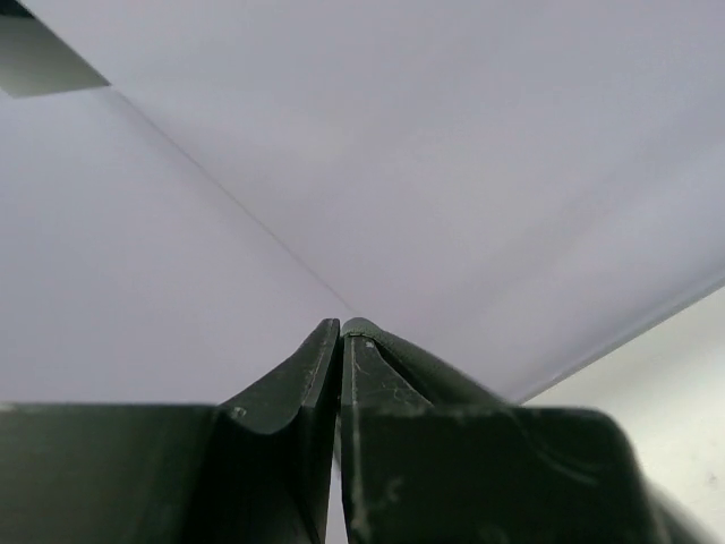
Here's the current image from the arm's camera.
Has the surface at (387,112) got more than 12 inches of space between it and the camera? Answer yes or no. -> yes
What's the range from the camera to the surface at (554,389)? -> approximately 33.9 inches
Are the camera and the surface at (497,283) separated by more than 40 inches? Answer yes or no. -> no
